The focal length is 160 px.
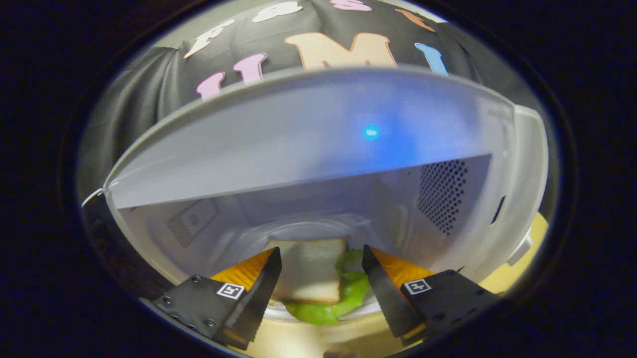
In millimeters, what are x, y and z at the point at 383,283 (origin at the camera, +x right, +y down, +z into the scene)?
(42, 76, 77)

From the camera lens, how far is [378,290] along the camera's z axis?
0.080 meters

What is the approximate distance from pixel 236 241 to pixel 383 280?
245mm

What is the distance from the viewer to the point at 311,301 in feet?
0.383

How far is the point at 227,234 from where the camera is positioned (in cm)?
23.8

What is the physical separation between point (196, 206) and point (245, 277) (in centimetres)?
19.7

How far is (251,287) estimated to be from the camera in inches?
2.59

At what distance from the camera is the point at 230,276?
75mm

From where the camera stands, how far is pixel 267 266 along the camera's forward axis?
0.100m

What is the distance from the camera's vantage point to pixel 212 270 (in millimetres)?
160

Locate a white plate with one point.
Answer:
(371,307)

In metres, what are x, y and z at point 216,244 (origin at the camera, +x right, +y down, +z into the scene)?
(-0.173, 0.120, 0.205)

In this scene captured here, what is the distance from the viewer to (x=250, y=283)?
0.232 feet
